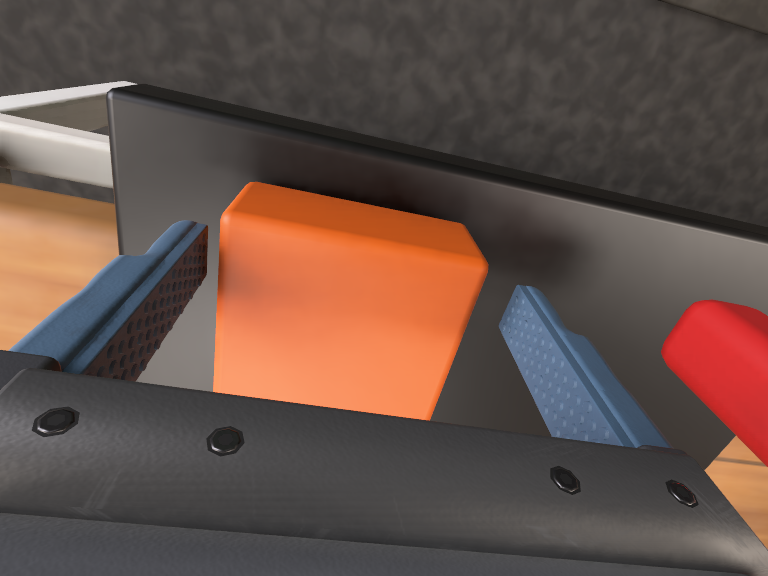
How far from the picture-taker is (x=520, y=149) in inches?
41.31

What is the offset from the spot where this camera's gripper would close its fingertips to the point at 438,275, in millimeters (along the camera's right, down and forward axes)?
(25, -1, -12)

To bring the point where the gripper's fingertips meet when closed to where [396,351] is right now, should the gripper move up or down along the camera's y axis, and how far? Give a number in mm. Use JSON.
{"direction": "down", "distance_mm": 27}

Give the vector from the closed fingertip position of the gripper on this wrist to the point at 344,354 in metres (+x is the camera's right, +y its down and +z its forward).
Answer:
(-0.008, 0.028, 0.003)

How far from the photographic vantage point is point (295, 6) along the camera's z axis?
0.88m

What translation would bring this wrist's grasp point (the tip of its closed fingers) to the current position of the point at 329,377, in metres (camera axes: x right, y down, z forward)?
(-0.014, 0.038, 0.008)

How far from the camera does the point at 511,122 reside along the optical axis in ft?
3.33

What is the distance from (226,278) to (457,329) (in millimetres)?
82

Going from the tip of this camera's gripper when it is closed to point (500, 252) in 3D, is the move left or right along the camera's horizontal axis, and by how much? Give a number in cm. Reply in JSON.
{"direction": "right", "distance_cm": 5.9}

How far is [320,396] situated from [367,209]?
7.5 centimetres

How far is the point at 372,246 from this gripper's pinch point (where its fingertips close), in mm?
21

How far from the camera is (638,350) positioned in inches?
8.73

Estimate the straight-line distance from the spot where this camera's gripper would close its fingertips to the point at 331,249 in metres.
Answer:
0.02

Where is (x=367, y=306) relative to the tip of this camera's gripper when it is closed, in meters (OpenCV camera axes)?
(0.001, 0.010, -0.007)

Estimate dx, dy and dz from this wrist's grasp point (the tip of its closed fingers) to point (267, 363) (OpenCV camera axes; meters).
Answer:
(-0.037, 0.031, 0.003)

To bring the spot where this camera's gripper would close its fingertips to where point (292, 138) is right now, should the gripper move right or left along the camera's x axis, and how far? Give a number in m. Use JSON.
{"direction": "left", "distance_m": 0.028}

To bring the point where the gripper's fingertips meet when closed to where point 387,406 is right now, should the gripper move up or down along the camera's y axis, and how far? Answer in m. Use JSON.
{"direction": "down", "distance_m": 0.051}

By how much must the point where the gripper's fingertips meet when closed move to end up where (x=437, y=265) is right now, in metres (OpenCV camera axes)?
(0.024, -0.004, -0.014)

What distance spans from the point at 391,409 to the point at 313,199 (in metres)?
0.09

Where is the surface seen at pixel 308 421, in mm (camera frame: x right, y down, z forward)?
(-11, 20, 62)
